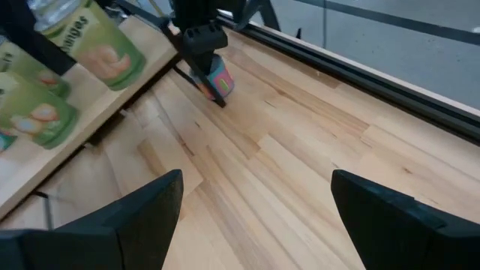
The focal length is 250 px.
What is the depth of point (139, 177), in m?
0.437
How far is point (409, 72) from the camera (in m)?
1.225
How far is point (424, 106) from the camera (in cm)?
28.3
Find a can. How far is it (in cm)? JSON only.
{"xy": [77, 26], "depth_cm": 25.5}
